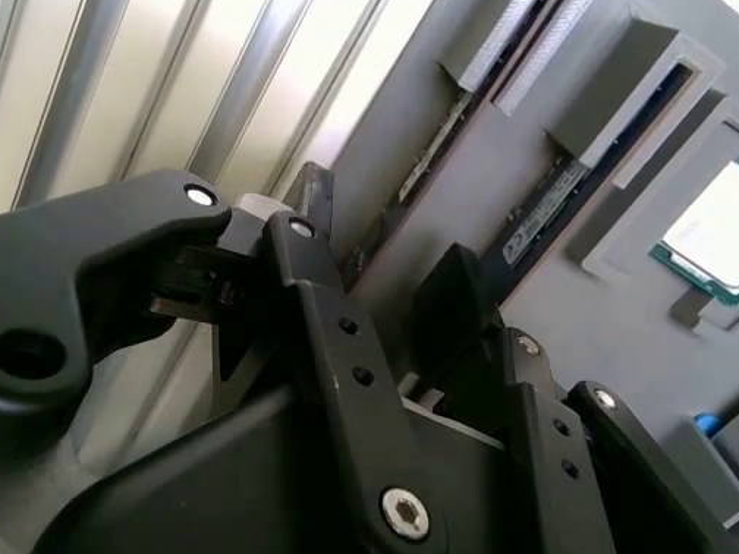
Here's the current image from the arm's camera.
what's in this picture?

a black robot gripper reaches over a grey panel with long slots holding dark strips with labels, next to a ribbed metallic surface.

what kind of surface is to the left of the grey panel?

it's a shiny, ribbed metallic surface.

Of the two, the spot at pixel x=126, y=205 and the spot at pixel x=340, y=112, which is closest to the camera?

The spot at pixel x=126, y=205.

depth of the point at pixel x=738, y=230

0.168 m.

Range to the ram at pixel x=433, y=157?

0.143 m.

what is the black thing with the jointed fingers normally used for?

gripping and picking things up

